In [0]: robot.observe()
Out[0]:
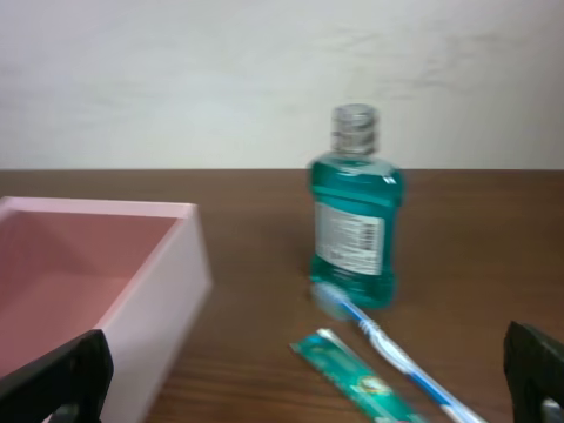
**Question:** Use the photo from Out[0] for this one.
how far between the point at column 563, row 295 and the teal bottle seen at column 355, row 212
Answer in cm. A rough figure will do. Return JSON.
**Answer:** {"answer_cm": 22}

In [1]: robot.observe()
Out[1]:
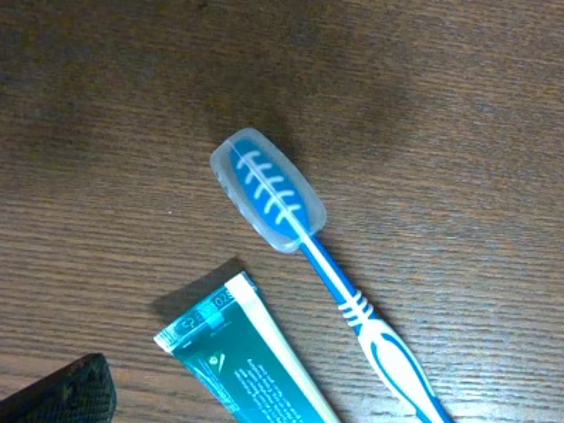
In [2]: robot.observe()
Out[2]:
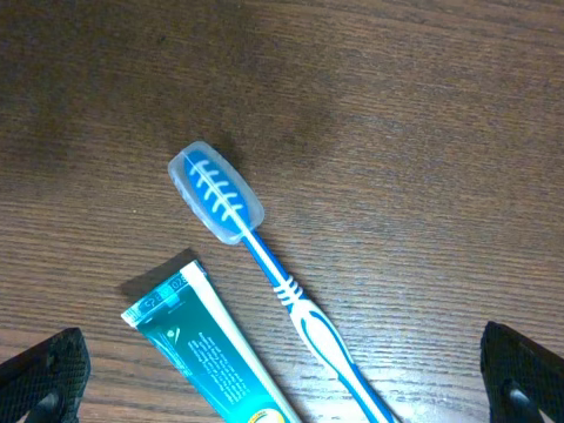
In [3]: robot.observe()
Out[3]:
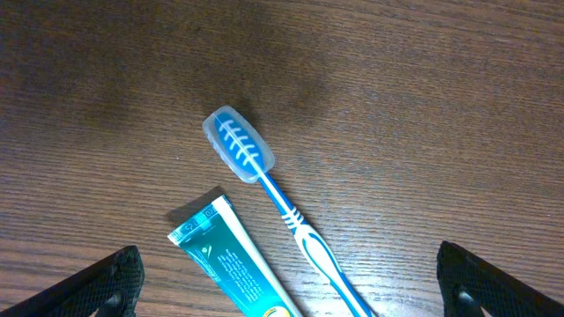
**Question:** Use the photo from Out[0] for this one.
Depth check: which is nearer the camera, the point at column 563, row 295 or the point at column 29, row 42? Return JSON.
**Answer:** {"answer": "point at column 563, row 295"}

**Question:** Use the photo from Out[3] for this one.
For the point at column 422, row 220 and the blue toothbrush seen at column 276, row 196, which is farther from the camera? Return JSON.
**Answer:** {"answer": "point at column 422, row 220"}

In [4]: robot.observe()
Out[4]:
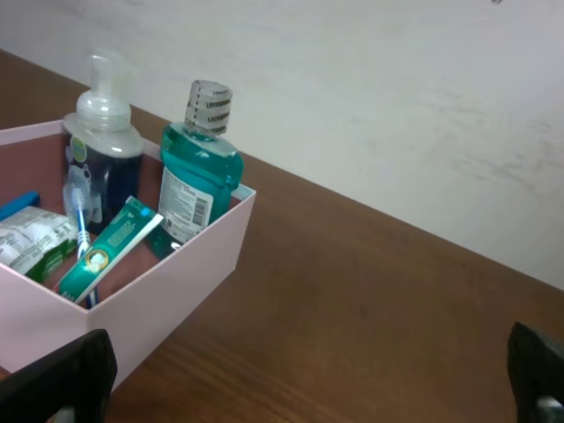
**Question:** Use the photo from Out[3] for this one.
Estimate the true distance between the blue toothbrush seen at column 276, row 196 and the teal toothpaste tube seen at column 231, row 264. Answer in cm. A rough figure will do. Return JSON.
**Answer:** {"answer_cm": 4}

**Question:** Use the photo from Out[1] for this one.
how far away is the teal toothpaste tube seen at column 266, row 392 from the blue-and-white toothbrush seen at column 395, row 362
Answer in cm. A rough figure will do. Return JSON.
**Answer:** {"answer_cm": 4}

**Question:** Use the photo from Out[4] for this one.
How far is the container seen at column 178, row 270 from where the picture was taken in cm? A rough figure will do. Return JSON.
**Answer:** {"answer_cm": 26}

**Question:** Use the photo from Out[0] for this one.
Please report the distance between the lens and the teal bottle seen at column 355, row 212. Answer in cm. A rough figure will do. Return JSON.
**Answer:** {"answer_cm": 30}

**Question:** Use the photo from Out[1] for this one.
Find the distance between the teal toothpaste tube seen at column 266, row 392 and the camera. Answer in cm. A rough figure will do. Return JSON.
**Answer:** {"answer_cm": 15}

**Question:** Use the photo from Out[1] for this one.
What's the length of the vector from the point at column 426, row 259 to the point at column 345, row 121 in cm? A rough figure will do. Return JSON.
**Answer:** {"answer_cm": 5}

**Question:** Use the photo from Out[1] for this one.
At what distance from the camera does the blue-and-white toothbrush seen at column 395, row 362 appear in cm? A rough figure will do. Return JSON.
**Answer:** {"answer_cm": 14}

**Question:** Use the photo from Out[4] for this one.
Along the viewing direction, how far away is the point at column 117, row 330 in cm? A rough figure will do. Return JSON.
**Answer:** {"answer_cm": 22}

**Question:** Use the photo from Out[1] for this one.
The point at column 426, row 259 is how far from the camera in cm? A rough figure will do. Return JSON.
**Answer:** {"answer_cm": 15}

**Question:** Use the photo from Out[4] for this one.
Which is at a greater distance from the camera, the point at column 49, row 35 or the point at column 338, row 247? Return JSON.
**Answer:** {"answer": "point at column 49, row 35"}

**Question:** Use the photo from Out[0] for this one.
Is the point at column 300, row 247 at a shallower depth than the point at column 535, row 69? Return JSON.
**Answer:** {"answer": true}

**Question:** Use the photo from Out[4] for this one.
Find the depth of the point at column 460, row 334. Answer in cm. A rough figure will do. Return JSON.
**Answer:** {"answer_cm": 41}

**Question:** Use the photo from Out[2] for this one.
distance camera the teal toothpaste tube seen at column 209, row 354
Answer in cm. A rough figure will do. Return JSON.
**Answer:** {"answer_cm": 14}

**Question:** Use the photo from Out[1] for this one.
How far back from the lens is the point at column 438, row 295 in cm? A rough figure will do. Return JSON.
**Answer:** {"answer_cm": 15}

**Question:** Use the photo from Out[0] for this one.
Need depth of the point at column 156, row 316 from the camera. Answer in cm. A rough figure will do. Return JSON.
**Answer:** {"answer_cm": 29}

